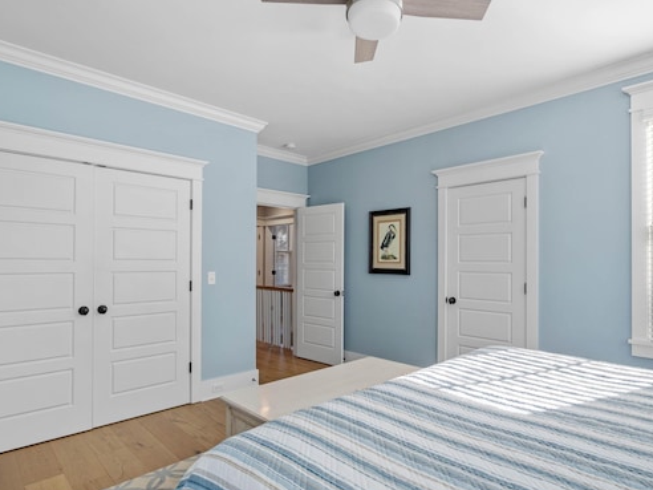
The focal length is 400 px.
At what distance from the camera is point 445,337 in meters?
3.81

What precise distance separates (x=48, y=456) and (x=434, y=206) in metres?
3.68

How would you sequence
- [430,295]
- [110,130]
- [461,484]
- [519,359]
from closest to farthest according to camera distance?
[461,484] → [519,359] → [110,130] → [430,295]

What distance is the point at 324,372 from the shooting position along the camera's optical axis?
2.53 meters

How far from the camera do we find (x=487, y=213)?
3.56m

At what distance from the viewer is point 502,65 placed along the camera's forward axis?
286 centimetres

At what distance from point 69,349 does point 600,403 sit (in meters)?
3.25

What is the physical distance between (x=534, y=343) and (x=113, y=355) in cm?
338

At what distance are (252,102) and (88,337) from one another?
234 cm

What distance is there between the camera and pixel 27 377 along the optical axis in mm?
2755

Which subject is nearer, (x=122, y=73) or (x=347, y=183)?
(x=122, y=73)

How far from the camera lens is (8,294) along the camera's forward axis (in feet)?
8.88

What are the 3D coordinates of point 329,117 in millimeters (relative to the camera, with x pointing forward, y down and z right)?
(3944, -1250, 41)

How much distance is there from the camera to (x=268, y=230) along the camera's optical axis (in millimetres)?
7945

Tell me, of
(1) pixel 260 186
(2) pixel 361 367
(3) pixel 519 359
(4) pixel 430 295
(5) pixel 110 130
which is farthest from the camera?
(1) pixel 260 186

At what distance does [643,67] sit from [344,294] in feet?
11.4

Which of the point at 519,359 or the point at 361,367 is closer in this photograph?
the point at 519,359

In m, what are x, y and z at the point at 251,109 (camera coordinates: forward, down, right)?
(3.77, -1.26, -0.69)

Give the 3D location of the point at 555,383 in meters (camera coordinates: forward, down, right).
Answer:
(1.64, 0.59, 0.98)

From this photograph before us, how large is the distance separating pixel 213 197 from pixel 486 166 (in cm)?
253

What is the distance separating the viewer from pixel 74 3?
90.0 inches

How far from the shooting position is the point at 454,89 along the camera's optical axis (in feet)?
10.7
